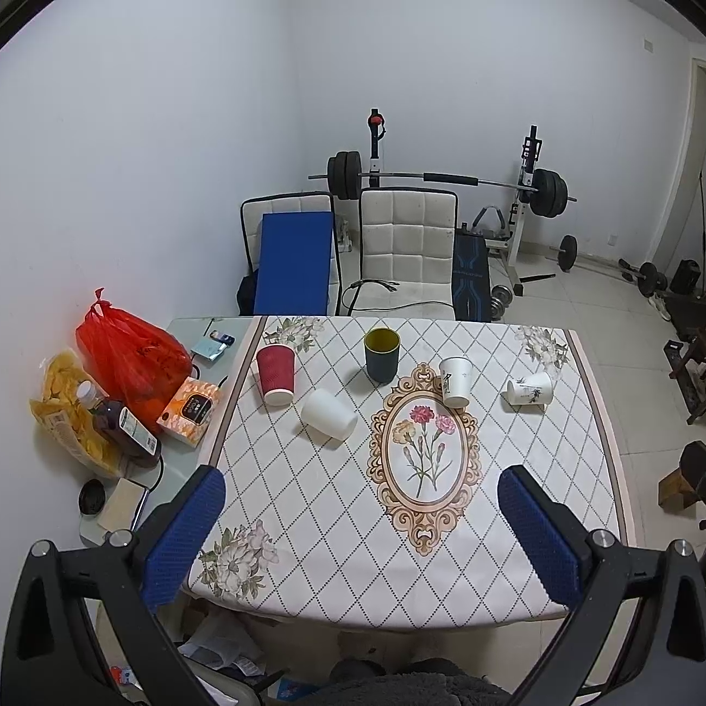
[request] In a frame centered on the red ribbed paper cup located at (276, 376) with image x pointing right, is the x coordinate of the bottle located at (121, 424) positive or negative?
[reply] negative
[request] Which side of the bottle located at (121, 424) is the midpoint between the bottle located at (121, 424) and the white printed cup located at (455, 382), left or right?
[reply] right
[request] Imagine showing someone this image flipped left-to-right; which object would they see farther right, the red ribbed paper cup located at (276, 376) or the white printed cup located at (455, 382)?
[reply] the red ribbed paper cup
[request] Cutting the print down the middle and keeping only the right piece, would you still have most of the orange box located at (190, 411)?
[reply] no
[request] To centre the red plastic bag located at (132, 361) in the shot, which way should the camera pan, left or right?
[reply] left
